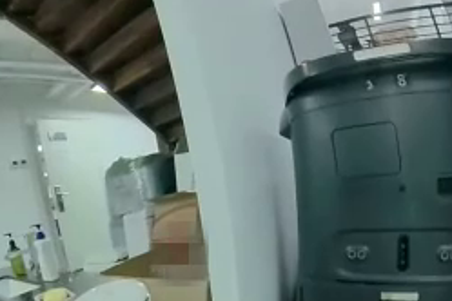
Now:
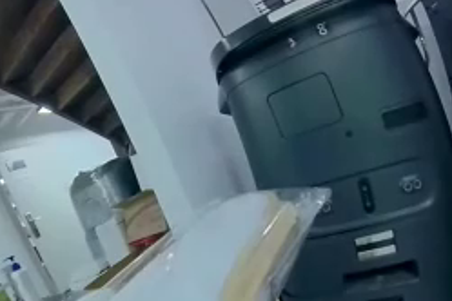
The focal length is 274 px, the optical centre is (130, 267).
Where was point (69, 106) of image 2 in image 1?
[125, 90]
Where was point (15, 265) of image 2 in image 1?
[40, 234]
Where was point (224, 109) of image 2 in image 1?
[284, 132]
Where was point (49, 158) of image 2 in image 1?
[92, 137]
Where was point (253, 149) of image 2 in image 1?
[304, 179]
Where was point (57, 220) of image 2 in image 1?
[84, 199]
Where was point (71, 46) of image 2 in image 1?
[143, 32]
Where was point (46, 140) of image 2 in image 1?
[93, 118]
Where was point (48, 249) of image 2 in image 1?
[68, 225]
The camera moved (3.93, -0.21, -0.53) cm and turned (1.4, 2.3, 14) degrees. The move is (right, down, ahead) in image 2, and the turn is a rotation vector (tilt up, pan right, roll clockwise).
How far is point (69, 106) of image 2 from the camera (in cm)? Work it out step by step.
In image 1: (125, 90)
Lens distortion: too large to triangulate
Depth by eye ~ 230.0 cm
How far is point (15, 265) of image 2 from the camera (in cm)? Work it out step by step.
In image 1: (40, 234)
Lens distortion: too large to triangulate
Depth by eye ~ 90.8 cm
